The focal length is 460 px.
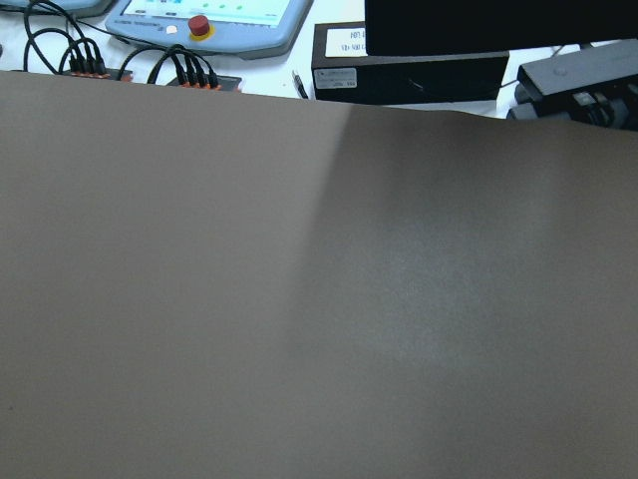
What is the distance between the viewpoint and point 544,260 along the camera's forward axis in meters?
0.362

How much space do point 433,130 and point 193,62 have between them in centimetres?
32.2

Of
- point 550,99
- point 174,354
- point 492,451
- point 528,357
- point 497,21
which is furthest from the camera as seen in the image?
point 550,99

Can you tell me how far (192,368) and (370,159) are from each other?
23.7cm

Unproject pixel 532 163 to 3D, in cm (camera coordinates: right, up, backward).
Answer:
(18.7, 6.6, -40.6)

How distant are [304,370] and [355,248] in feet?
0.352

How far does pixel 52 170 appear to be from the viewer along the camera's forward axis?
46.6 centimetres

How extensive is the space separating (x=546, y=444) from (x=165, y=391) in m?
0.269

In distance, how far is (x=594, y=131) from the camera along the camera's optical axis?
0.414m

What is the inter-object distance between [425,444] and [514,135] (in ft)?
0.918

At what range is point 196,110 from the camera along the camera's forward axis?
0.482 meters

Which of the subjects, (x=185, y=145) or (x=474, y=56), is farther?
(x=474, y=56)

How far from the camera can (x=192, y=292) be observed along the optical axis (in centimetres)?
38.3

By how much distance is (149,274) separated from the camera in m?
0.396

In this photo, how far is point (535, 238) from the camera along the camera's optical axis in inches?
14.64

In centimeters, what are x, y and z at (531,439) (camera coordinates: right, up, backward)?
(14.0, -13.3, -30.4)

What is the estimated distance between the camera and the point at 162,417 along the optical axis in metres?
0.338

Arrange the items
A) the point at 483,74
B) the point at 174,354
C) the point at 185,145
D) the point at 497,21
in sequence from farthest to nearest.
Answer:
the point at 483,74 > the point at 185,145 > the point at 497,21 > the point at 174,354

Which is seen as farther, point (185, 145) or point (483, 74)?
point (483, 74)

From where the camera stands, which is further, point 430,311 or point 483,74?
point 483,74

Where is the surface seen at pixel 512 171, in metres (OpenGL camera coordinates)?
(0.169, 0.059, -0.404)

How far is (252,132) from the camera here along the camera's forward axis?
459mm

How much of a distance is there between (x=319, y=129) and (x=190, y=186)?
0.444 feet
